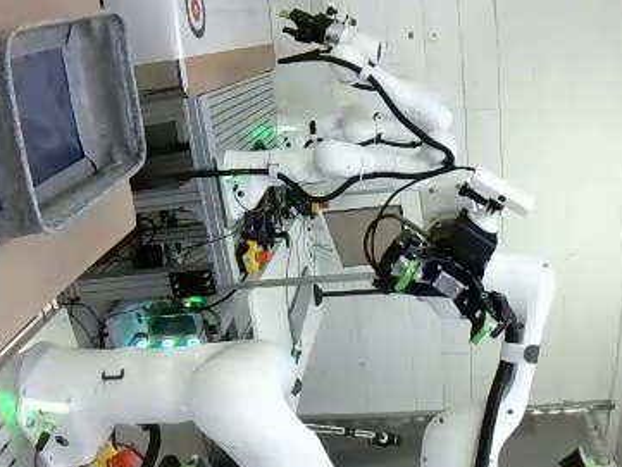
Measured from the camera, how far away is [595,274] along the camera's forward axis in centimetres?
348.5

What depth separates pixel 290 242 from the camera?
2.515m

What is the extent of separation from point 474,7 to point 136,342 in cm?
235.7

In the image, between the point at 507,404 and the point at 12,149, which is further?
the point at 507,404

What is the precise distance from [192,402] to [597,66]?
3.059 meters

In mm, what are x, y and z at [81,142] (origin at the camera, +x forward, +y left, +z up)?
(824, 316, 131)

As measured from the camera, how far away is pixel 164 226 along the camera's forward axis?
2492 millimetres

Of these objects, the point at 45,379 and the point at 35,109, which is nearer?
the point at 35,109

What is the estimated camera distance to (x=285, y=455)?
76.3cm

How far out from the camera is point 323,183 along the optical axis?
1.874 meters

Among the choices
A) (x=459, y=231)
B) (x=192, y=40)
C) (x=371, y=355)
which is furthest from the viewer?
(x=371, y=355)

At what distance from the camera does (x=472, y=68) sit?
10.528 feet

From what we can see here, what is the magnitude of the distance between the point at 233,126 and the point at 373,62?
1.747ft

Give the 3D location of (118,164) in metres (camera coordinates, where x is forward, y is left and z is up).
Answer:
(0.849, 0.270, 0.100)

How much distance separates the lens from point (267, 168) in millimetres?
1902

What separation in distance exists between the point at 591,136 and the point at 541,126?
0.292 m

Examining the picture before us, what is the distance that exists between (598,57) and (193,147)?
234.5cm

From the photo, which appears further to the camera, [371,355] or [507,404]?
[371,355]

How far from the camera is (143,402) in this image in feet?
2.674

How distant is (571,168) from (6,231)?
3232mm

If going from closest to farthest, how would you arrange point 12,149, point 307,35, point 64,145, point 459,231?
point 12,149 < point 459,231 < point 64,145 < point 307,35

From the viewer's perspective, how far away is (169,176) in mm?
1922

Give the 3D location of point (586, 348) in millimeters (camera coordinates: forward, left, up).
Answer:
(3682, -1762, -710)
